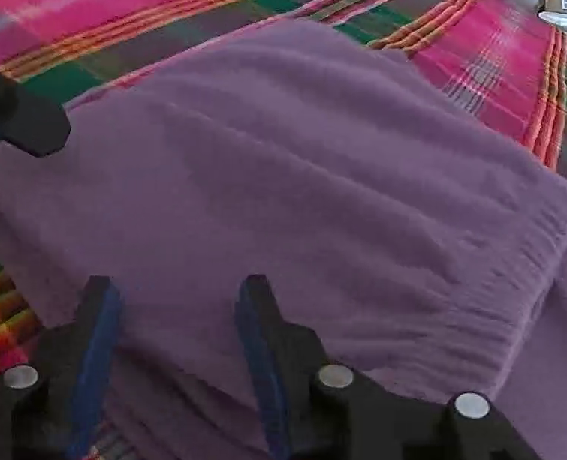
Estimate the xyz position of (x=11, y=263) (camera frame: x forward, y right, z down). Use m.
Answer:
(0.143, -0.095, 0.015)

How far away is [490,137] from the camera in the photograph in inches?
7.65

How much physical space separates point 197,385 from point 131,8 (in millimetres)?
283

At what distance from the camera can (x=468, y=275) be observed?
0.149 meters

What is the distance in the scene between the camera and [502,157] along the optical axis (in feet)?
0.622

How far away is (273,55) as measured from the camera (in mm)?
210

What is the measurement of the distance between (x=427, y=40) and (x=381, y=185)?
24.8 cm

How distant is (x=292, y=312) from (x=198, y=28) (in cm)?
23.2

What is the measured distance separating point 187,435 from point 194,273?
4.9cm

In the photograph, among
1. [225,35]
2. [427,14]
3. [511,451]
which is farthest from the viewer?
[427,14]

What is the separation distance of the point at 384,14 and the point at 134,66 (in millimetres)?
242

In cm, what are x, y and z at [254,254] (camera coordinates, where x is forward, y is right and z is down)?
(14.7, -0.9, 0.8)

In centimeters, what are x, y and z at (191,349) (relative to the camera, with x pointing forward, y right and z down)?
(12.4, -2.4, 3.4)

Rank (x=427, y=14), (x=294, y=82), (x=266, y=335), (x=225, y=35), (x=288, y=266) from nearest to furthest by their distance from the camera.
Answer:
(x=266, y=335), (x=288, y=266), (x=294, y=82), (x=225, y=35), (x=427, y=14)

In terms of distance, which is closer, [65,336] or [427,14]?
[65,336]

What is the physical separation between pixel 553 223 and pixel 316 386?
14.6 centimetres

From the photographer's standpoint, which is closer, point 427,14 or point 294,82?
point 294,82

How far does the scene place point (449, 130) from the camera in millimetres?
195

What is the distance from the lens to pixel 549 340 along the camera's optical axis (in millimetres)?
158

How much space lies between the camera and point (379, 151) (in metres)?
0.184

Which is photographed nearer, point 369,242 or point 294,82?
point 369,242

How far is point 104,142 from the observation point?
165 millimetres

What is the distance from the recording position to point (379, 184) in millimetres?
171
